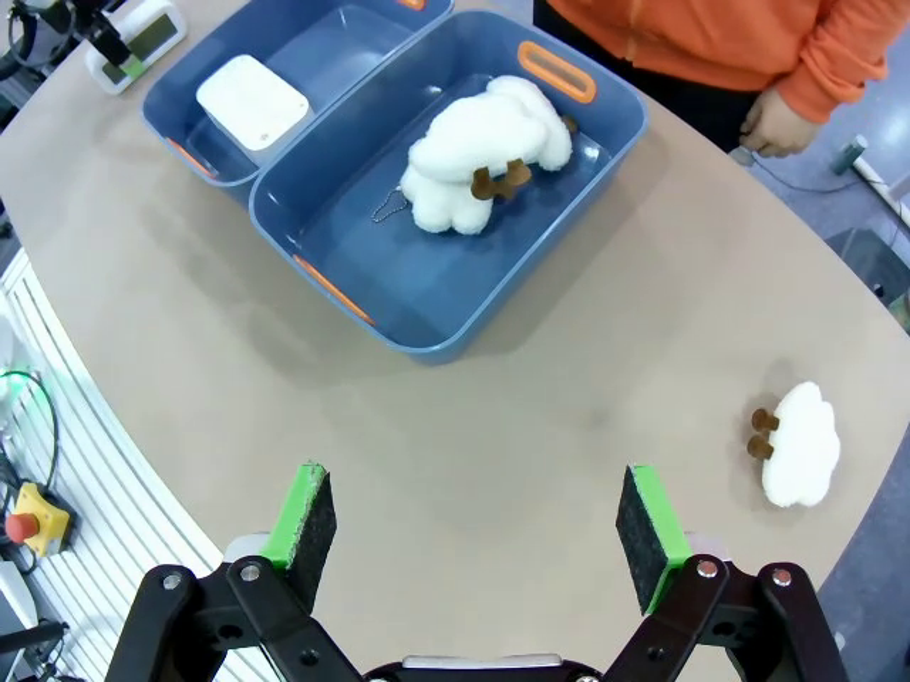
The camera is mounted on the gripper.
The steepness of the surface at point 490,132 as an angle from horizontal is 4°.
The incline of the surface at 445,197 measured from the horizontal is 22°.
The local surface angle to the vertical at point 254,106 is 90°.
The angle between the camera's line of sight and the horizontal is 76°.
